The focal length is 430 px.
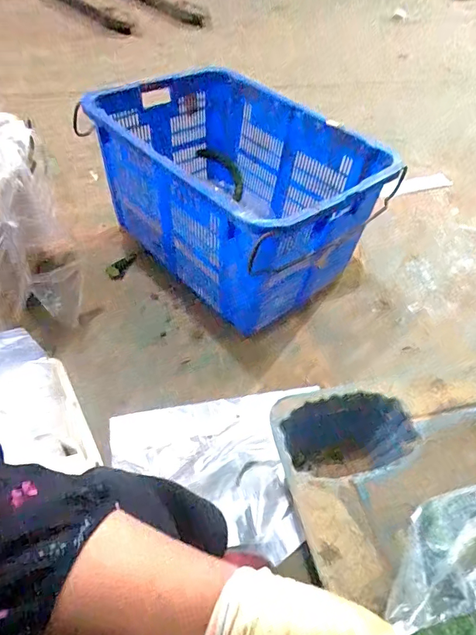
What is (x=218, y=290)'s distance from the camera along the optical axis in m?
1.04

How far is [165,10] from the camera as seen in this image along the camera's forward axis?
1981 mm

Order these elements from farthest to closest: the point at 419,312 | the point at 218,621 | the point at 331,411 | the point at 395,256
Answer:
the point at 395,256 > the point at 419,312 > the point at 331,411 > the point at 218,621

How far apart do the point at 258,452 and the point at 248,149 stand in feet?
2.99

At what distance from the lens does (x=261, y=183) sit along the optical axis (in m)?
1.39

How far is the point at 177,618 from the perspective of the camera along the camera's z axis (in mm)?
252

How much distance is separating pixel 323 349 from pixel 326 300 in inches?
6.17

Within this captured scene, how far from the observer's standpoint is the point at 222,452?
0.84m

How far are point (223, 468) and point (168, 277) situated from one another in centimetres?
51.0

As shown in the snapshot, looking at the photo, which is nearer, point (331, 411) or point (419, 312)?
point (331, 411)

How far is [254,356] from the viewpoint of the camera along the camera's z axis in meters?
1.02

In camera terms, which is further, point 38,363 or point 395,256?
point 395,256

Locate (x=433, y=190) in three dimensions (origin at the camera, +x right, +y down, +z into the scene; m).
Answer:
(0.735, -0.476, 1.618)

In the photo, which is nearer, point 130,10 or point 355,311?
point 355,311

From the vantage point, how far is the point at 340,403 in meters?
0.80

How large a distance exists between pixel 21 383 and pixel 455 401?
0.77m

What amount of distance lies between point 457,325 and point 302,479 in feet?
2.32

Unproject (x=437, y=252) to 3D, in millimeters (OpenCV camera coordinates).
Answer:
(647, -212, 1397)

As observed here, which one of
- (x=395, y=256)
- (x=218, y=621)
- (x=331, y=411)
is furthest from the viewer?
(x=395, y=256)

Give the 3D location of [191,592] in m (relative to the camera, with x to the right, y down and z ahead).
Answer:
(-0.028, 0.164, 0.257)

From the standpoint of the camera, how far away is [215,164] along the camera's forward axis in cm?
143.6

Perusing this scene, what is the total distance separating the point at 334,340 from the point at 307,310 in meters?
0.10

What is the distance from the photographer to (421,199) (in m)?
1.57
